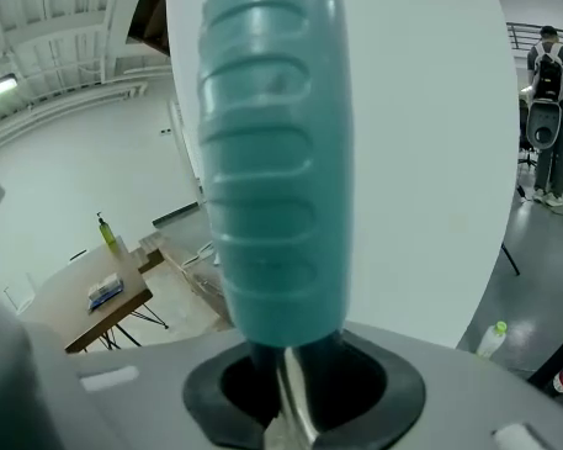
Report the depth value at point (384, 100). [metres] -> The depth is 0.098 m.
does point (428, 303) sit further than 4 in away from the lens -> yes
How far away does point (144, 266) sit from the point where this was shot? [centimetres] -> I'd say 211.1 cm.
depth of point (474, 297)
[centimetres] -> I'd estimate 10.2 cm.
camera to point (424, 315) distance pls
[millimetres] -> Its depth is about 143 mm.
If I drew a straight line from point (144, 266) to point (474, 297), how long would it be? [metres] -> Approximately 2.800 m.
